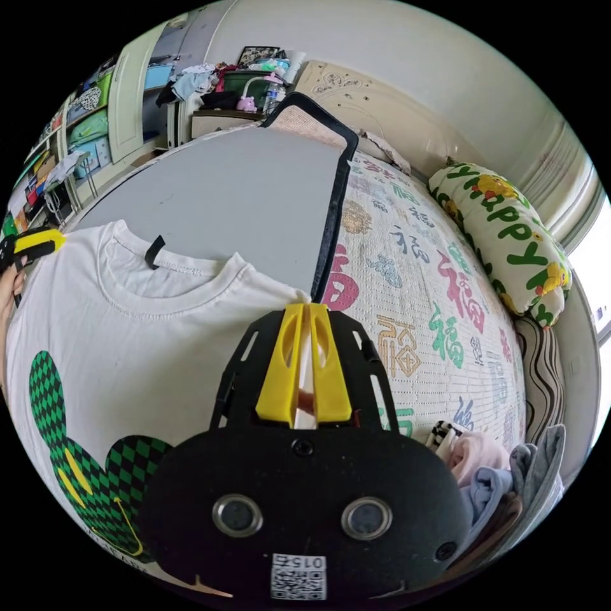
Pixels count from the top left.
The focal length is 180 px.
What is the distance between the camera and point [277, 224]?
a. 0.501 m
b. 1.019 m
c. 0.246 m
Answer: c.
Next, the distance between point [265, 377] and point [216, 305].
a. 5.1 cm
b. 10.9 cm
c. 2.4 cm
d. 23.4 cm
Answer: b.
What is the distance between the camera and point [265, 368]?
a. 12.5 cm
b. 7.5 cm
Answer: b.
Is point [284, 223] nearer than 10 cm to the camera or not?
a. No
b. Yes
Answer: a.
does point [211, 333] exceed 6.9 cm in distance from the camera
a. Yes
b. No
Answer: a.
